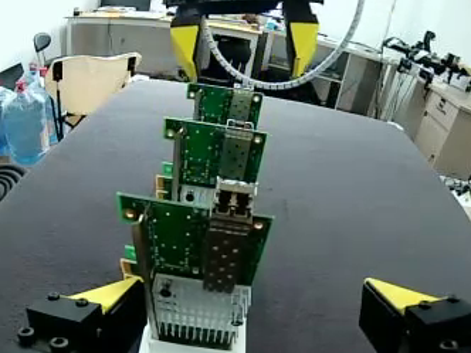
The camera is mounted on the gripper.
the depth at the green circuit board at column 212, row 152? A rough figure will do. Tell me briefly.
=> The camera is 188 mm from the green circuit board at column 212, row 152.
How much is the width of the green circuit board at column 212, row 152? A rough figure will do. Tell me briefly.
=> Something like 53 mm.
